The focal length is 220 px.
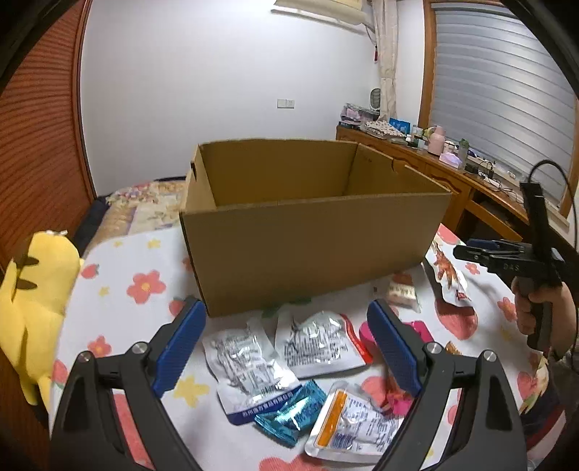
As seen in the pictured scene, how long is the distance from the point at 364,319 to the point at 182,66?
2.04 meters

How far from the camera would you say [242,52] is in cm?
134.9

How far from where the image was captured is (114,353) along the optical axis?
0.487 feet

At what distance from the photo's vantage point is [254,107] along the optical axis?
5.611 ft

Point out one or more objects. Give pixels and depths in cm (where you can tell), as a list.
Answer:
- flowered tablecloth [119,290]: 21.4 cm
- open cardboard box [315,232]: 17.8 cm
- yellow plush toy [33,301]

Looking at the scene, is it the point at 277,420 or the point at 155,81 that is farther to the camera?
the point at 155,81

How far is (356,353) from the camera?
172 millimetres

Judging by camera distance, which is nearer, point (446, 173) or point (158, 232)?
point (158, 232)

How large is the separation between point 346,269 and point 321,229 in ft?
0.23

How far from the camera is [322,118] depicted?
6.514 feet

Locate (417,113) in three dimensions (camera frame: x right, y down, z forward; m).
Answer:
(1.162, -1.141, 1.502)

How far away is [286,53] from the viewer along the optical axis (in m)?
1.47

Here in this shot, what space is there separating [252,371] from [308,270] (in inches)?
4.09

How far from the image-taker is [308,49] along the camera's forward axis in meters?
1.49

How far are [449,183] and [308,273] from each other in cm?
138.3

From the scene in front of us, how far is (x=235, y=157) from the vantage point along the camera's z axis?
339 mm

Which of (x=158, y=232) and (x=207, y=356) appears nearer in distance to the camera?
(x=207, y=356)

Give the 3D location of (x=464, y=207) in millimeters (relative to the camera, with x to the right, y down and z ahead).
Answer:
(1070, -198, 1019)
